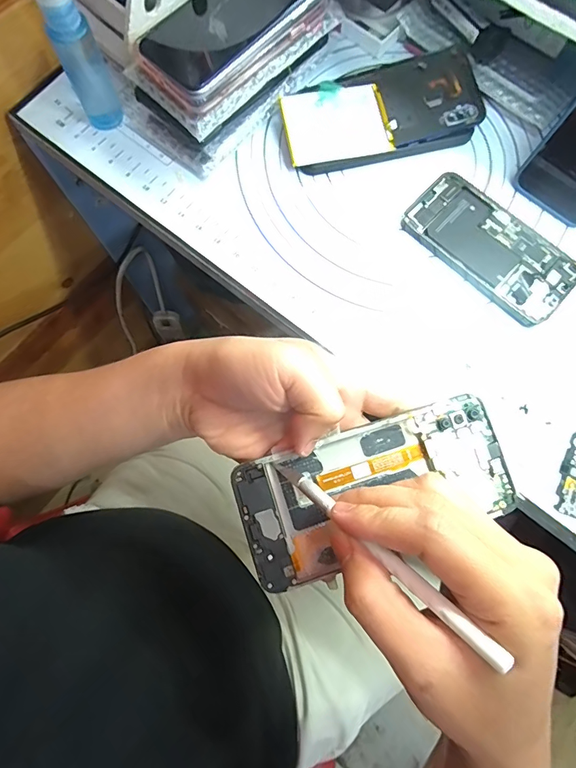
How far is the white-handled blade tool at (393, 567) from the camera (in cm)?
19.4
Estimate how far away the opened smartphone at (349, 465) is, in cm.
23.3
